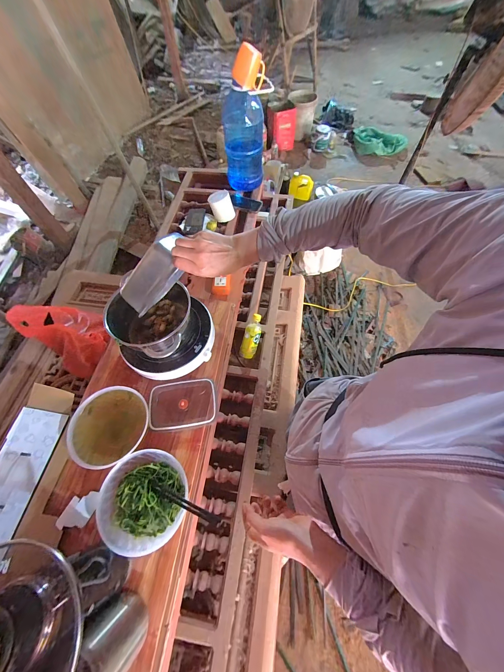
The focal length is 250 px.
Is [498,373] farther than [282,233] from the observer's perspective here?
No

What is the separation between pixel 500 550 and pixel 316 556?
0.910 ft

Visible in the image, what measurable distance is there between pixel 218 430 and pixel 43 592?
1.734 feet

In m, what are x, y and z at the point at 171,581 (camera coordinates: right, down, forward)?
(-0.168, 0.510, 0.517)

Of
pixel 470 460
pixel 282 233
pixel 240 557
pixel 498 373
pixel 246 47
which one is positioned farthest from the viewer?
pixel 246 47

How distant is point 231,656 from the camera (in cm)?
59.8

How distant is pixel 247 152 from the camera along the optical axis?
105.0cm

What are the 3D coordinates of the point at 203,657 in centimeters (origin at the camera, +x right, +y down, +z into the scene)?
(-11.8, 78.4, 60.7)

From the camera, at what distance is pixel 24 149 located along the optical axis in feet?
5.84

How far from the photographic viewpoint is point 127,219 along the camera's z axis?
210.9 cm

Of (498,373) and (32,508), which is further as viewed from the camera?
(32,508)

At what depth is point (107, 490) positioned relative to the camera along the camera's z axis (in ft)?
1.77

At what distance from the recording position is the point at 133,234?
2.01m

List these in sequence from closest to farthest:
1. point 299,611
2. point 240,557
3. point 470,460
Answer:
point 470,460, point 240,557, point 299,611

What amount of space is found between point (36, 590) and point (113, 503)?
207 mm

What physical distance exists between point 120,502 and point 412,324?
1713 millimetres

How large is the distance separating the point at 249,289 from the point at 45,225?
61.52 inches

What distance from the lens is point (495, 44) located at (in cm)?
105.1

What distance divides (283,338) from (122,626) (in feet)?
2.74

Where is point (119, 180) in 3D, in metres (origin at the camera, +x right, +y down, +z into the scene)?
(-1.063, -1.250, 2.001)

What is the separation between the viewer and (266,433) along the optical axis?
841 mm

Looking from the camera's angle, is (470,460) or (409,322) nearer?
(470,460)

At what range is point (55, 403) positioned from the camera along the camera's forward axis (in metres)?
0.63
